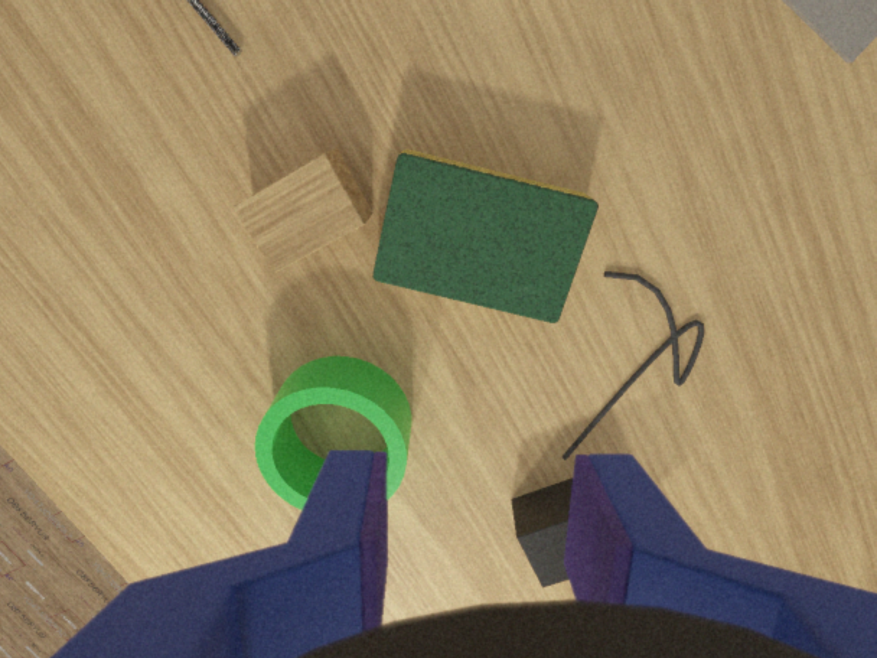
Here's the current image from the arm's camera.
The sponge at 482,235: does the gripper go up or down in its camera picture to point straight at it? up
Would you say the block at 305,211 is less than 20 inches from the gripper's fingertips? (Y/N) Y
Is the tool tip closer to the roll of tape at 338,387 or the spot at 817,5? the roll of tape
Need the left-right offset of the block at 544,530 wrt the fingertips. [inches] A rough figure will do. right by 3 inches
